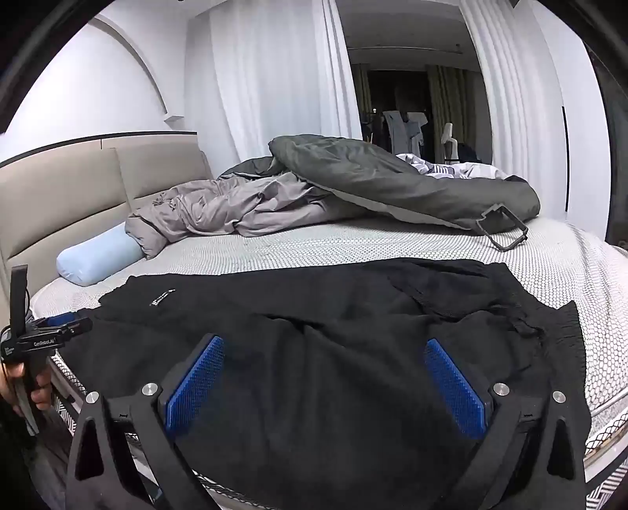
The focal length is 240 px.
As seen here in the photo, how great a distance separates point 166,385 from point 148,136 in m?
1.80

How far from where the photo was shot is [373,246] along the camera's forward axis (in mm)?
626

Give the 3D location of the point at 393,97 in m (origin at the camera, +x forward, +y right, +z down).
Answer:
(3.209, 1.256, -2.877)

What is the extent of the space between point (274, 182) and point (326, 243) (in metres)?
0.33

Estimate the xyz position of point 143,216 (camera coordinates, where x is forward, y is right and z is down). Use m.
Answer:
(0.738, -0.685, -0.195)

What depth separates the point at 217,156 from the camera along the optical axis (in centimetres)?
178.9

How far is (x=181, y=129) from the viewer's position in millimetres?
1563

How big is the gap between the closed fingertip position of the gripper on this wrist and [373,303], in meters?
0.21

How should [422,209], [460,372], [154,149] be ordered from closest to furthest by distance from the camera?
1. [460,372]
2. [422,209]
3. [154,149]

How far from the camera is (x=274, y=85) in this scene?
59.18 inches

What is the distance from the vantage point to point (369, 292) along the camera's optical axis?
1.165 ft

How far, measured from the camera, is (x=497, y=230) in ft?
1.92

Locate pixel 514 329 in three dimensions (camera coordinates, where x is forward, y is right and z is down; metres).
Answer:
(0.224, 0.248, 0.080)

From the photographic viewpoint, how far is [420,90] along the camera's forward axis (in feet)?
10.11

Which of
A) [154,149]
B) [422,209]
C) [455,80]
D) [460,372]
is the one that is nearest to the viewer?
[460,372]

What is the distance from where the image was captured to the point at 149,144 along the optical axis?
1163 mm

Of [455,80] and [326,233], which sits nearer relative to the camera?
[326,233]

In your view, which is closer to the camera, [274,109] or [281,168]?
[281,168]

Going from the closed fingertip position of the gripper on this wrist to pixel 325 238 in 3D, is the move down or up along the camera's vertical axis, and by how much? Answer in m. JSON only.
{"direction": "up", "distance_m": 0.119}

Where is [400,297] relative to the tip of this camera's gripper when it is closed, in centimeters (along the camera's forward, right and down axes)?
(20.7, 11.8, 0.9)

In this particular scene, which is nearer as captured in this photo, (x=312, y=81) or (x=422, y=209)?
(x=422, y=209)

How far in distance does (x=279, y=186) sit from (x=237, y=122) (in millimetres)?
1329

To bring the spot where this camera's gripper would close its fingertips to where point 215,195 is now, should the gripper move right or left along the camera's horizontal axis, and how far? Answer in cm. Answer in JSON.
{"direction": "left", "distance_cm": 40.8}

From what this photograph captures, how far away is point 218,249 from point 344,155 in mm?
596

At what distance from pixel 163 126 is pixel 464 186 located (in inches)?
78.50

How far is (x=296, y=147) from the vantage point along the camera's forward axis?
3.059ft

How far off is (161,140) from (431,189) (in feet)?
5.61
